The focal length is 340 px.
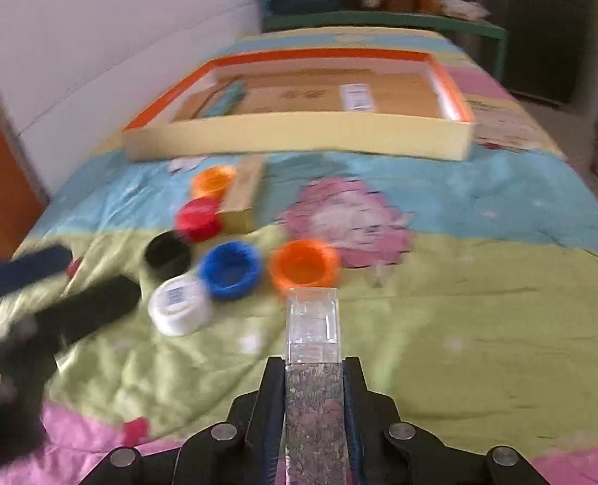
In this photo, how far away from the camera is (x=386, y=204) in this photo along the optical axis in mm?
202

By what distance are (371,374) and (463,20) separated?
1.173 metres

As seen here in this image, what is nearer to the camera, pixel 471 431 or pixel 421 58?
pixel 471 431

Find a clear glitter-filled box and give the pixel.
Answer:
(314, 343)

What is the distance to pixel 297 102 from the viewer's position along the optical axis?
32.0cm

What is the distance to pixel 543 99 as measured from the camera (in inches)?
63.76

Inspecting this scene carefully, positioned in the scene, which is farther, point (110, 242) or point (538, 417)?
point (110, 242)

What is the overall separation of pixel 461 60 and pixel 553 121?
1606 mm

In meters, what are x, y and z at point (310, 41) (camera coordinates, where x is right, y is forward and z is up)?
(0.018, 0.586, 0.406)

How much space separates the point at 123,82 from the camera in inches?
15.12

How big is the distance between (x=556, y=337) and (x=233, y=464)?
0.156 metres

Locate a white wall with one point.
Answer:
(104, 17)

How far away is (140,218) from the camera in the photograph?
0.223 m

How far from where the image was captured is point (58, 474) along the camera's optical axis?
10.1 cm

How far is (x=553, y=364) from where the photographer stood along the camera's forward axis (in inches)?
4.57

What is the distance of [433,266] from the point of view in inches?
6.49

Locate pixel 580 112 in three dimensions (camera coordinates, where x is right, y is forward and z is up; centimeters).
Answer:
(185.5, 154.5, 95.9)

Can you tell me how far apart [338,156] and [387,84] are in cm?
17.3

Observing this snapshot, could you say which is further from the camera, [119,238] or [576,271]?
[119,238]

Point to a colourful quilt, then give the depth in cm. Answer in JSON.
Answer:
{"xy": [486, 256], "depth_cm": 16.6}
